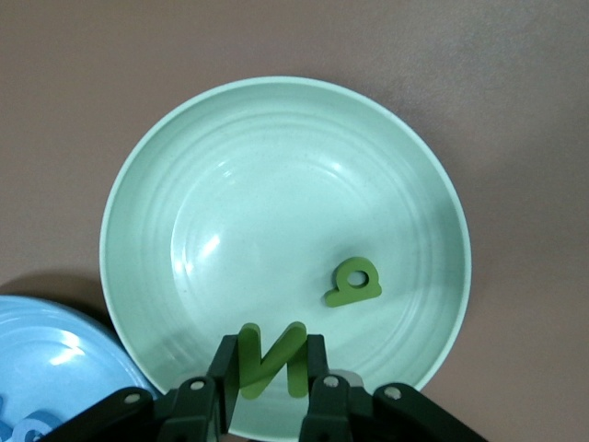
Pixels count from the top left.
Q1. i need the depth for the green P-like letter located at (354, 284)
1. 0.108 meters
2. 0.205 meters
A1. 2.

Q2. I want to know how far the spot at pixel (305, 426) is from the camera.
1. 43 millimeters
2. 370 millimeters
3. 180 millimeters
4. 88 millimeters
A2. 4.

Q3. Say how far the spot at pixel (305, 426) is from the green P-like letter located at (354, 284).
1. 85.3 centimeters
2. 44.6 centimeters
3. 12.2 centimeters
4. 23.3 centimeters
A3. 3.

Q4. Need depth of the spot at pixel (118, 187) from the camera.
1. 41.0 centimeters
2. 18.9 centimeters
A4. 2.

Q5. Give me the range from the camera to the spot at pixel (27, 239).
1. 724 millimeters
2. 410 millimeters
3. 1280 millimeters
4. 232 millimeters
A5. 4.

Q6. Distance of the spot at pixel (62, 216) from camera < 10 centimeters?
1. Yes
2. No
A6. 2.

